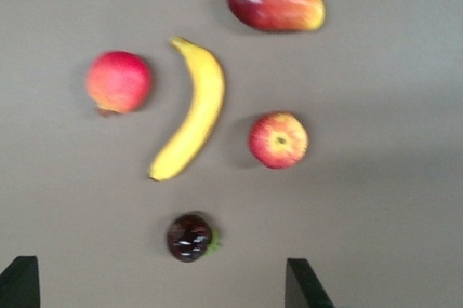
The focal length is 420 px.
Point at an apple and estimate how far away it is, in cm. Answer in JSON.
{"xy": [277, 142], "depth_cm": 50.2}
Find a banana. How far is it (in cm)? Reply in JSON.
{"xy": [188, 139], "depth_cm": 53.5}
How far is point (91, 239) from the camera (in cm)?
59.0
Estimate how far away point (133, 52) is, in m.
0.568
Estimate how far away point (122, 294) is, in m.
0.593
